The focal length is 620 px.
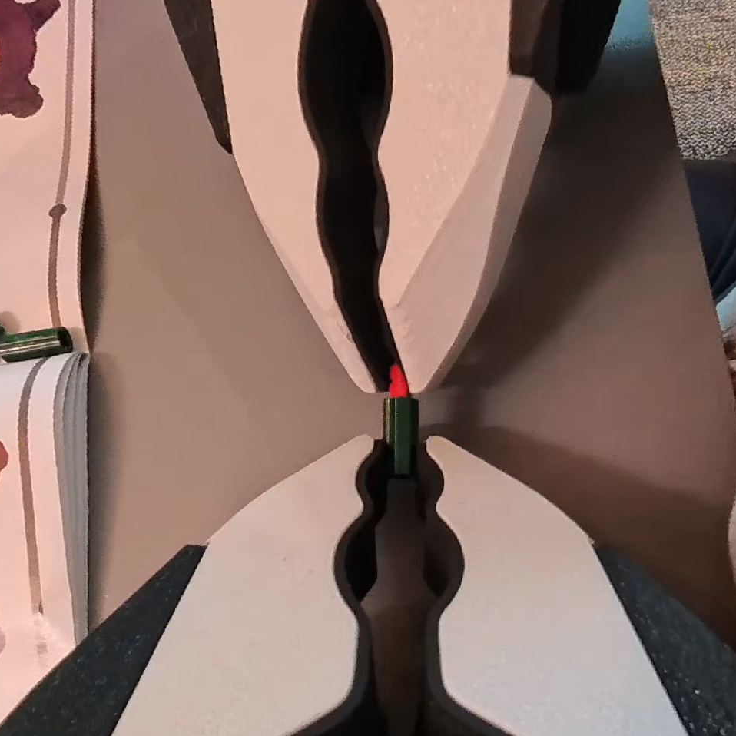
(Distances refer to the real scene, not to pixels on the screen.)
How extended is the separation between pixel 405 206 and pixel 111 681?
87mm

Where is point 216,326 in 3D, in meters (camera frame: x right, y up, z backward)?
(-0.040, 0.009, -0.172)

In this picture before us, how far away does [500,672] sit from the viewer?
68 millimetres

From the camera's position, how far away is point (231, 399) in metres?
0.162

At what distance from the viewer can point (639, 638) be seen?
0.072m

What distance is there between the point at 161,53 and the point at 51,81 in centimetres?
3.6

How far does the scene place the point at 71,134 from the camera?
8.25 inches

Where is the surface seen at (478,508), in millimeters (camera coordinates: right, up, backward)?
(19, -24, -99)

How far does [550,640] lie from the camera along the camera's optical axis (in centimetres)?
7.2

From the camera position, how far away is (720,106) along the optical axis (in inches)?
42.13

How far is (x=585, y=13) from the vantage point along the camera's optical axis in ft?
0.395

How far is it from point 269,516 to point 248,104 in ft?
0.264

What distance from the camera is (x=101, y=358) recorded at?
0.566 ft

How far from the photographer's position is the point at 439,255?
4.46 inches

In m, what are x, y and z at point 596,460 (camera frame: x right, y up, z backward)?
(0.054, -0.023, -0.141)
